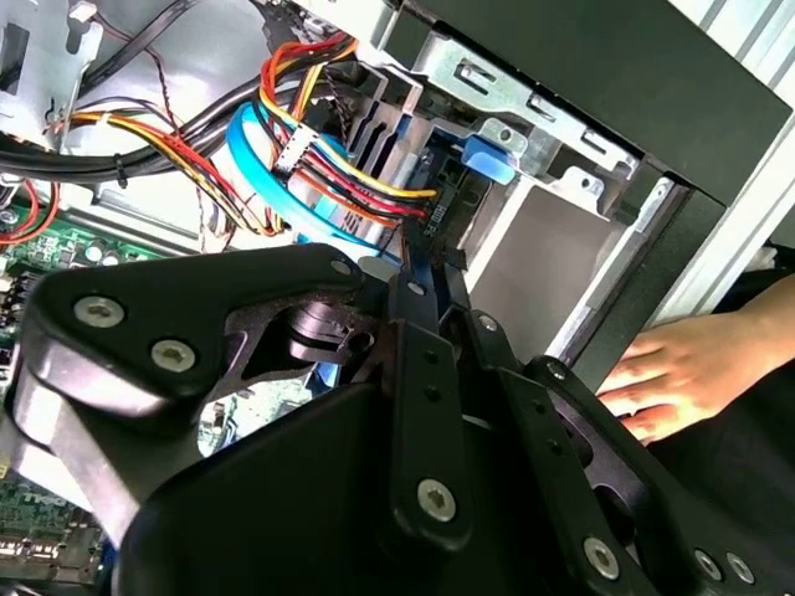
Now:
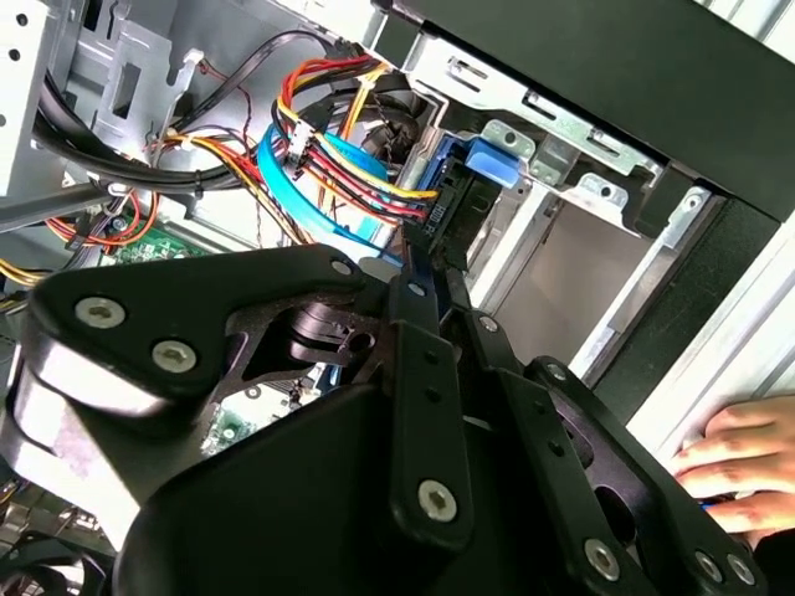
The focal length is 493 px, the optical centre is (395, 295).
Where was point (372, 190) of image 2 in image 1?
[369, 192]
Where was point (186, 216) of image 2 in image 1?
[94, 201]
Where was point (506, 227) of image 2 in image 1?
[494, 219]
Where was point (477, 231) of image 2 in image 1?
[468, 224]
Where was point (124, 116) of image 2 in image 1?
[13, 91]
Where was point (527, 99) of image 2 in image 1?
[530, 102]
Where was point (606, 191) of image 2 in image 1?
[586, 182]
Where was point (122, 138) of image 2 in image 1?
[13, 118]
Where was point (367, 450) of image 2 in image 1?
on the gripper
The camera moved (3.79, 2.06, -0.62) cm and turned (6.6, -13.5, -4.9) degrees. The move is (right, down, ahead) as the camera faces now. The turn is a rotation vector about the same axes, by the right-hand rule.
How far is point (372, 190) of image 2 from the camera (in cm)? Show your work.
Same point in image 1: (369, 192)
Lens distortion: small
Corrected for the turn = (369, 192) rotated by (-6.6, 13.5, 4.9) degrees = (492, 252)
Disparity in x = 492 − 372 = 120 px
Pixels from centre = 492 − 395 = 97 px
Depth = (focal length × move right − pixels from centre × move ahead) ÷ disparity = (493 × 3.79 − 97 × (-0.62)) ÷ 120 = (1868.47 − (-60.14)) ÷ 120 = 1928.61 ÷ 120 = 16.1 cm
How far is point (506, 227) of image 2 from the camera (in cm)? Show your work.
Same point in image 1: (494, 219)
Lens distortion: small
Corrected for the turn = (494, 219) rotated by (-6.6, 13.5, 4.9) degrees = (626, 287)
Disparity in x = 626 − 506 = 120 px
Pixels from centre = 626 − 395 = 231 px
Depth = (focal length × move right − pixels from centre × move ahead) ÷ disparity = (493 × 3.79 − 231 × (-0.62)) ÷ 120 = (1868.47 − (-143.22)) ÷ 120 = 2011.69 ÷ 120 = 16.8 cm
